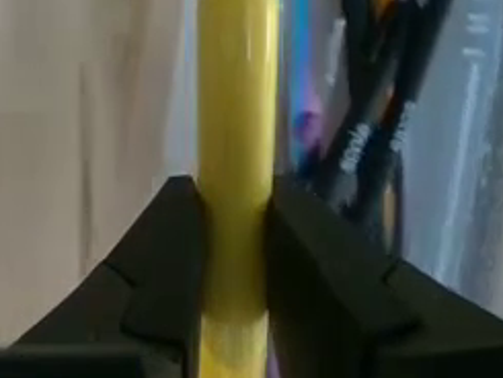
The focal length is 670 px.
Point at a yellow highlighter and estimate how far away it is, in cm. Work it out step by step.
Location: (237, 3)
Edges: (199, 73), (275, 74)
Size in pixels = sqrt((275 - 199)**2 + (74 - 73)**2) = 76 px
Real size ~ 1.1 cm
Distance = focal length * real size / size in pixels = 670 * 1.1 / 76 = 9.7 cm
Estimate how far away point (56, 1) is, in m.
0.185
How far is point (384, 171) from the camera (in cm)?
23.5
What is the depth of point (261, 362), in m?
0.102
